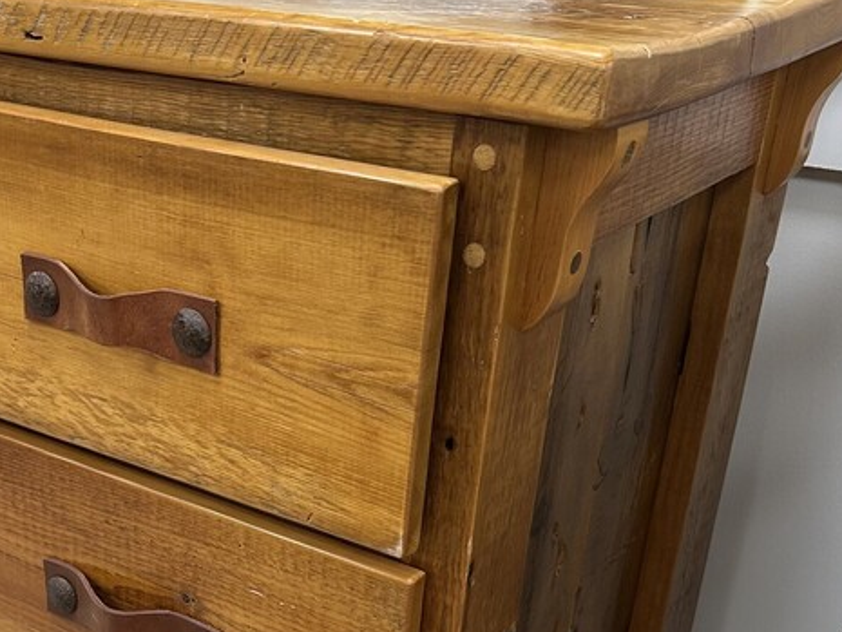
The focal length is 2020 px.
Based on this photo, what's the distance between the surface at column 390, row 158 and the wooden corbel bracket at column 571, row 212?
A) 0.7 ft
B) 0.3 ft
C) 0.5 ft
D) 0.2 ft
C) 0.5 ft
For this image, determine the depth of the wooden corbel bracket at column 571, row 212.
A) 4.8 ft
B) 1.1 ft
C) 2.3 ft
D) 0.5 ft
A) 4.8 ft
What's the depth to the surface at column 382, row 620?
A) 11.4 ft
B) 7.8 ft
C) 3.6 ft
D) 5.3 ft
D) 5.3 ft
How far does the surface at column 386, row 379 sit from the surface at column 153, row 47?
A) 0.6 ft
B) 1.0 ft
B) 1.0 ft
